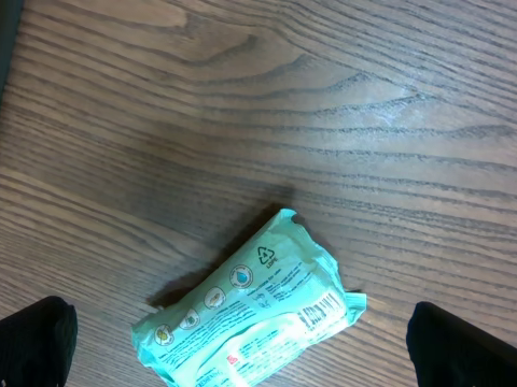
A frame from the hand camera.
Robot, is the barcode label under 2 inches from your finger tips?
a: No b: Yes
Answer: a
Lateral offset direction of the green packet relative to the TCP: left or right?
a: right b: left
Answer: a
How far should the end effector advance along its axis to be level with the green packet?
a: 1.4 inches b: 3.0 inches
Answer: b
